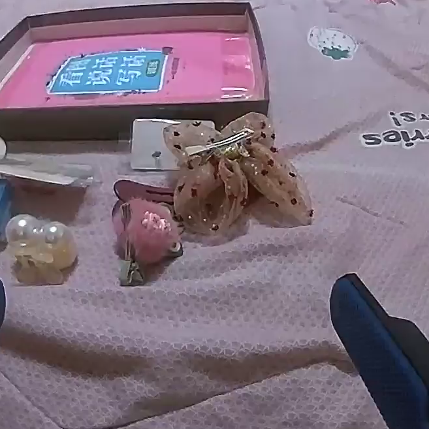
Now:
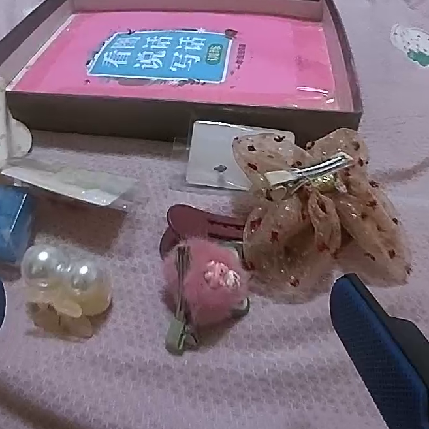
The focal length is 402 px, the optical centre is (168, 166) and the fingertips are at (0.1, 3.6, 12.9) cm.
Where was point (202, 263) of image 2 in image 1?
[140, 214]
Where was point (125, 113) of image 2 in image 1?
[80, 120]
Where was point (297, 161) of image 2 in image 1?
[211, 139]
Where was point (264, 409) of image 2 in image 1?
[198, 320]
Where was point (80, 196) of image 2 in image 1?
[47, 179]
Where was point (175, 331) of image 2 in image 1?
[125, 269]
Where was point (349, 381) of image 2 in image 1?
[265, 297]
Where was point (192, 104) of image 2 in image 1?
[133, 106]
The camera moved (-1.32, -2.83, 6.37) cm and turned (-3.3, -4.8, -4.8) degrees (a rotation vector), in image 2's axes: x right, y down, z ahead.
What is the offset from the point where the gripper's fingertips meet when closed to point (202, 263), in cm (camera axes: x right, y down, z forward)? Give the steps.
In image 1: (140, 214)
Lens distortion: small
Corrected for the turn = (140, 214) rotated by (3.3, 4.8, 4.8) degrees = (171, 189)
Shift in y = 189 - 263 = -74 px
Pixels from centre = 189 - 166 = 23 px
Depth = (focal length × move down - pixels from centre × move ahead) / shift = (402 × (-2.83) - 23 × 6.37) / (-74) = (-1137.66 - 146.51) / (-74) = -1284.17 / (-74) = 17.4 cm
Right of the camera = (x - centre x) × depth / focal length = (202 - 168) × 17.4 / 402 = 1.5 cm
Down from the camera = (y - centre y) × depth / focal length = (263 - 166) × 17.4 / 402 = 4.2 cm
From the fingertips = (right, down, depth) - fingertips = (1.5, 4.2, 17.4) - (0.1, 3.6, 12.9) = (1.4, 0.6, 4.5) cm
Between the fingers? no
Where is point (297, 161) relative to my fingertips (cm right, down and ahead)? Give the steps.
In image 1: (211, 139)
Lens distortion: too large to triangulate
Depth ≈ 19.8 cm
Right of the camera ≈ 6.6 cm
Down from the camera ≈ -0.2 cm
From the fingertips = (right, down, depth) - fingertips = (6.6, -0.2, 19.8) - (0.1, 3.6, 12.9) = (6.5, -3.8, 6.9) cm
Between the fingers? no
